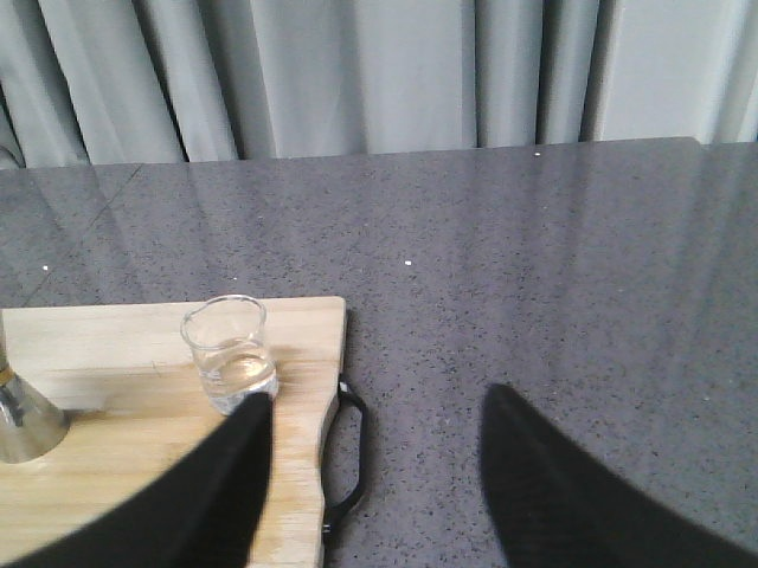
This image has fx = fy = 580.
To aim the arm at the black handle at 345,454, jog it 2.1 centimetres left and 15.4 centimetres down.
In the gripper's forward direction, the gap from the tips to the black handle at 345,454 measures 18.9 centimetres.
